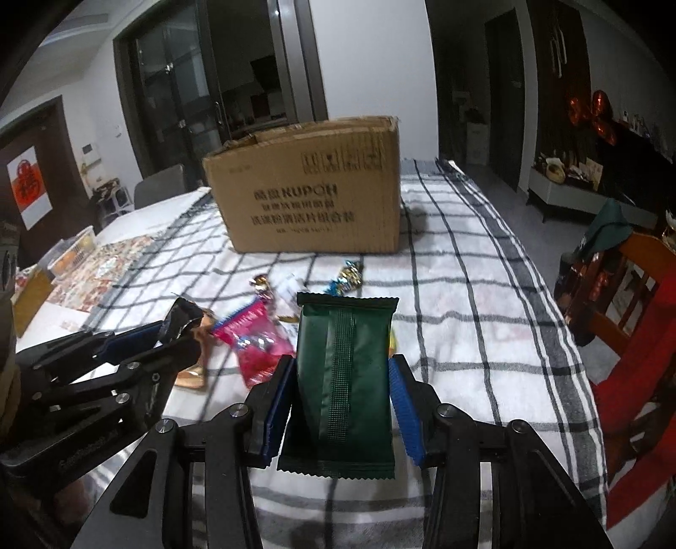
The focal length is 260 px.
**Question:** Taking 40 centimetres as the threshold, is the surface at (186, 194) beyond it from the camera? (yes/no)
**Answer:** yes

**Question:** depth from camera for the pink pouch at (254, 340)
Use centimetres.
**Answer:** about 20.9 centimetres

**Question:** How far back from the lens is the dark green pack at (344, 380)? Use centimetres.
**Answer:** about 11.0 centimetres

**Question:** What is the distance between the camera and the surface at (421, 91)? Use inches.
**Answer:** about 39.6 inches

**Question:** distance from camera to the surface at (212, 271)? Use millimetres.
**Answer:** about 336 millimetres

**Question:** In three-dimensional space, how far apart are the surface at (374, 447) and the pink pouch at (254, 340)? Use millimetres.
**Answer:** about 148 millimetres

